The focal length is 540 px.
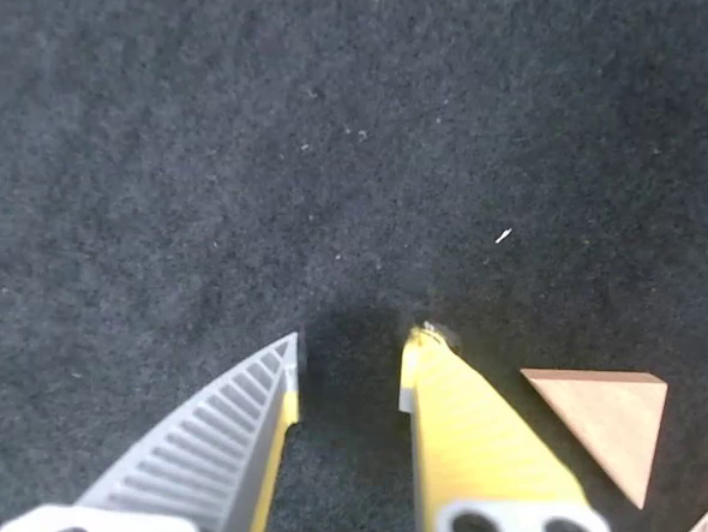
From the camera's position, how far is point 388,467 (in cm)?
13.7

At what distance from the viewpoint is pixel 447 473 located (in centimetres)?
8.2

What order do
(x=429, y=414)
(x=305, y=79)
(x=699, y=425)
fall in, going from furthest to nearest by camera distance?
1. (x=699, y=425)
2. (x=305, y=79)
3. (x=429, y=414)

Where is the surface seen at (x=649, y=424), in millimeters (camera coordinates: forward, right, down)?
(133, 70, 38)

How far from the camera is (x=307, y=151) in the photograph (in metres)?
0.12

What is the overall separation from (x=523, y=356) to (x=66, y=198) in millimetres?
111

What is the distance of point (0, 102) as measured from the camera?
0.11 m

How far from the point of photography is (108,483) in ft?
0.27

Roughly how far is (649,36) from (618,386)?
3.11 inches

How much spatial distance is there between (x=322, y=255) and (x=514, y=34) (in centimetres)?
6.3

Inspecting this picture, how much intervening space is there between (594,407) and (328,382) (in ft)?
0.21

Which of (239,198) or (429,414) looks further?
(239,198)

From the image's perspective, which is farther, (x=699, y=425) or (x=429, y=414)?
(x=699, y=425)

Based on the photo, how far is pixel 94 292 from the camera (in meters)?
0.12

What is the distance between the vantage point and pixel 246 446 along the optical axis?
92 millimetres

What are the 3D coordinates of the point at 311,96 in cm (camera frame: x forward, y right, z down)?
(11.8, -0.9, -3.7)

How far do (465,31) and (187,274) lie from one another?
0.08 metres

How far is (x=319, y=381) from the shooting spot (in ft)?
0.43

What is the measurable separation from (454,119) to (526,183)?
0.073 feet

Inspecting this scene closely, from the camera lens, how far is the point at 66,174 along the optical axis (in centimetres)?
11.6

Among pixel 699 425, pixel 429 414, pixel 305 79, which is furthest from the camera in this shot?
pixel 699 425

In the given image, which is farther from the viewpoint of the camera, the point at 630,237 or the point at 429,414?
the point at 630,237

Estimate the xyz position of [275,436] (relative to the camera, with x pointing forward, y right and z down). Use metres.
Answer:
(0.106, -0.015, 0.033)
